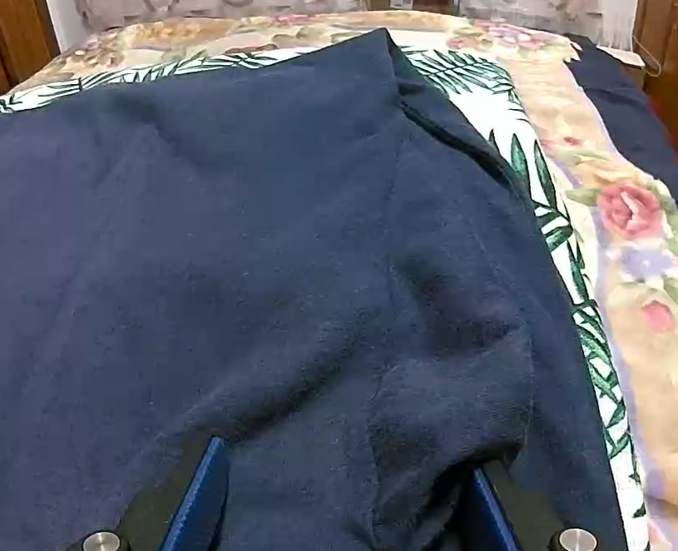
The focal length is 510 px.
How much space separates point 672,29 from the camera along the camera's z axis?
1.347 meters

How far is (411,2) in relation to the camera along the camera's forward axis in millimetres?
1577

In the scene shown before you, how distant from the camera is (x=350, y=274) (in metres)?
0.152

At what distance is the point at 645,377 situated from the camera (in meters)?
0.439

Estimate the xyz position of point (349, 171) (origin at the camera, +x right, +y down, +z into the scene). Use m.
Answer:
(0.004, -0.038, 0.191)

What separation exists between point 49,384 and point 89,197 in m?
0.094

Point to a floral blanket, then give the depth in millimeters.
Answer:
(658, 280), 531 millimeters

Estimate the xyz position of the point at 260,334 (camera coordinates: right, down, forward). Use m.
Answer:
(-0.021, 0.016, 0.141)

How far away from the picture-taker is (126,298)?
0.509 ft

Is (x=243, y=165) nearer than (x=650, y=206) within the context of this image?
Yes

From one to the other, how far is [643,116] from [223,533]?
1025mm

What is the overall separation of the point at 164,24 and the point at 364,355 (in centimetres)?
144.0

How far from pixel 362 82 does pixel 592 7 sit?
1884mm

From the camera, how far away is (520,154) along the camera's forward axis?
21.9 centimetres

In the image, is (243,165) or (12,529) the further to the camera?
(243,165)

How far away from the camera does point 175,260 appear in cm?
16.4

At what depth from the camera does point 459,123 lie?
21.1 cm

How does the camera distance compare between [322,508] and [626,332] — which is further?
[626,332]
